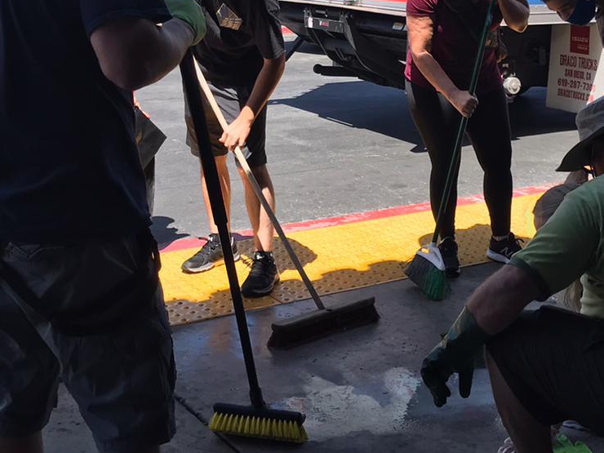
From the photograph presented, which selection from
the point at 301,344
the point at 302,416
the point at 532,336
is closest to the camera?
the point at 532,336

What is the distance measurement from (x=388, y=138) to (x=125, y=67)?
21.5 feet

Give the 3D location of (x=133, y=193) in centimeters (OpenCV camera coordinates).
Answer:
(-37, -7, 230)

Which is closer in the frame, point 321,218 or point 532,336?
point 532,336

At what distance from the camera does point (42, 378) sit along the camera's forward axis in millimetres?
2421

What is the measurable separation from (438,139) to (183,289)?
1.46 m

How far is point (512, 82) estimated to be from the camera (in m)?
8.12

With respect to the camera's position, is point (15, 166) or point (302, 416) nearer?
point (15, 166)

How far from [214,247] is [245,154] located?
0.52m

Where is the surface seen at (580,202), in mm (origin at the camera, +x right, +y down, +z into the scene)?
(713, -62, 2570)

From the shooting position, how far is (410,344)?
4.21 metres

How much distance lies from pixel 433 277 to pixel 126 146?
250 centimetres

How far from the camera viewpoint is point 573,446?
325 cm

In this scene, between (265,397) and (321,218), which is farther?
(321,218)

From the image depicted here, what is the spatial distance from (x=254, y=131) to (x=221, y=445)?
1944mm

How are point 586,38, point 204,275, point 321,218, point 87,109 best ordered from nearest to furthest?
point 87,109
point 204,275
point 321,218
point 586,38

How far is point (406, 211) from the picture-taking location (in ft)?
20.5

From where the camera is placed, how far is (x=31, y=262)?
225 centimetres

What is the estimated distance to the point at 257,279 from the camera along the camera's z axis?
15.8 ft

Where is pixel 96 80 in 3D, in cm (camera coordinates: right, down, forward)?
(-44, -31, 221)

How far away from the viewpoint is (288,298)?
4.78 m

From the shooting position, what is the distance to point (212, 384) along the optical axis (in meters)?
3.84

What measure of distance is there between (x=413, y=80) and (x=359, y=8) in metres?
3.51
